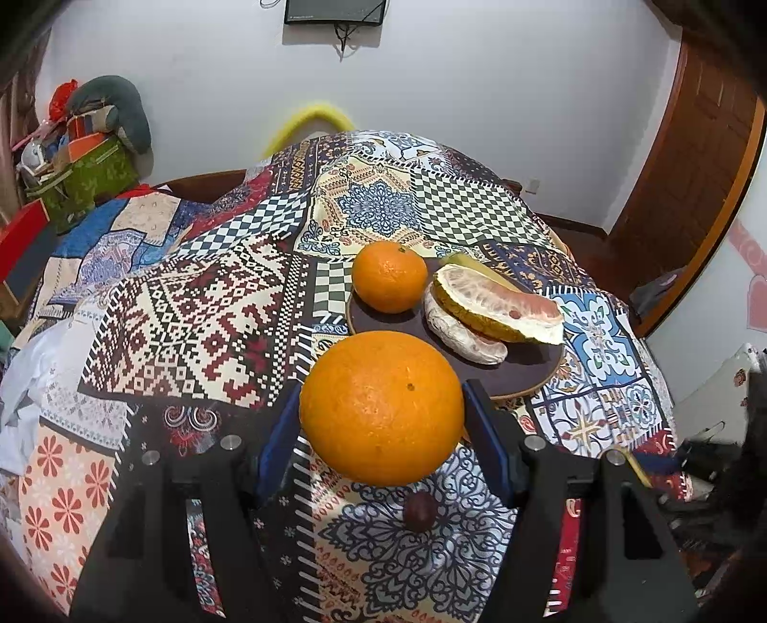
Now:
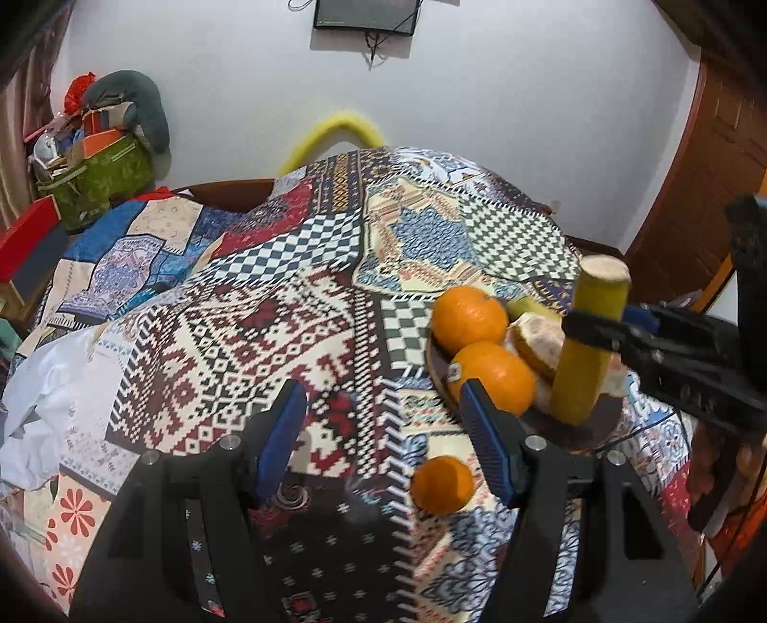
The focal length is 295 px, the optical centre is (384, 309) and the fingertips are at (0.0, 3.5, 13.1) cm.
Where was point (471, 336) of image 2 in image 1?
[386, 285]
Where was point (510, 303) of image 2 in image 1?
[442, 260]
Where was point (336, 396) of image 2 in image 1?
[257, 339]
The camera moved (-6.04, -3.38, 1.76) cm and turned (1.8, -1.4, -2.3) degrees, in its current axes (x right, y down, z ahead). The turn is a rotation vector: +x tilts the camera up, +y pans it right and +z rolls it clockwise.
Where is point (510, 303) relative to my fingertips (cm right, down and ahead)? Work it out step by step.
Match in image 1: (442, 260)
Lens distortion: too large to triangulate
Depth by eye ~ 29.0 cm
Right of the camera ~ 13.2 cm
Down from the camera ~ -0.6 cm
Offset = (right, down, depth) - fingertips = (13.2, -0.6, 29.0) - (0.0, 3.5, 13.1) = (13.2, -4.1, 15.9) cm
Is that point where the fingertips would close? no
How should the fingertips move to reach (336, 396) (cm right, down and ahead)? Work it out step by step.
Match in image 1: (257, 339)
Lens distortion: too large to triangulate
Depth by eye ~ 19.2 cm
Right of the camera ~ -3.2 cm
Down from the camera ~ 5.9 cm
Offset = (right, down, depth) - fingertips = (-3.2, 5.9, 19.2) - (0.0, 3.5, 13.1) = (-3.2, 2.4, 6.1) cm
Is that point where the fingertips would close? no
